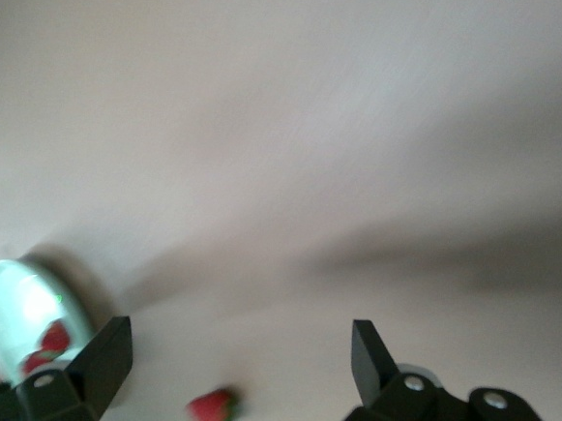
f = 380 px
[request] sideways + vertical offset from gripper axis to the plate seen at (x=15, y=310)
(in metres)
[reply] Move 0.294 m left and 0.118 m down.
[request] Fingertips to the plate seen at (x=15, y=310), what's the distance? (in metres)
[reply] Something like 0.420 m.
